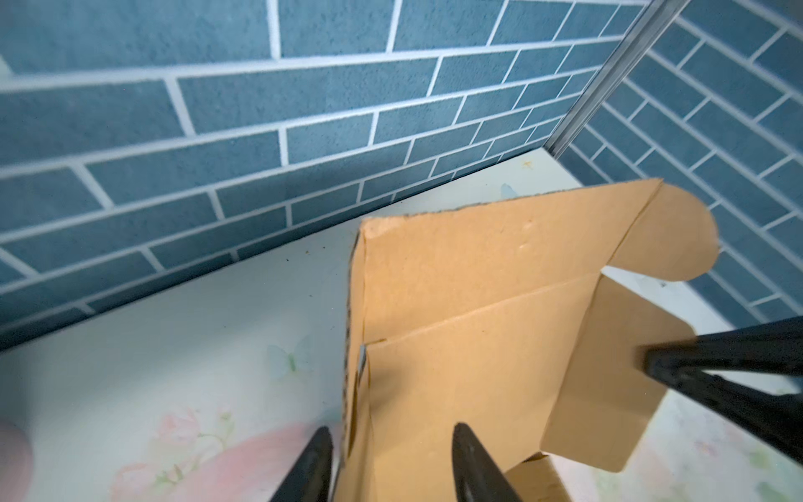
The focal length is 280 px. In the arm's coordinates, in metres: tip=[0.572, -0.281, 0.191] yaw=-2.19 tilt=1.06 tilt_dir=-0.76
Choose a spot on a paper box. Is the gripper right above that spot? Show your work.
Paper box: pixel (500, 339)
Going straight down, the gripper lands at: (336, 459)
Error right in the image ≈ 0.073 m
Error up in the image ≈ 0.049 m
Image right, in the arm's axes = (cos(yaw), sin(yaw)) = (cos(-2.19), sin(-2.19)) = (-0.580, -0.814)
Image up, in the arm's axes = (-sin(yaw), cos(yaw)) = (0.814, -0.580)
Move = error right × image right + error up × image up = 0.073 × (-0.580, -0.814) + 0.049 × (0.814, -0.580) = (-0.002, -0.088) m
Target = tip + move = (0.572, -0.281) + (-0.002, -0.088) = (0.570, -0.369) m
Length of the move = √((-0.002)² + (-0.088)²) = 0.088 m
Lined up (within 0.02 m)? 0.088 ≥ 0.02, so no
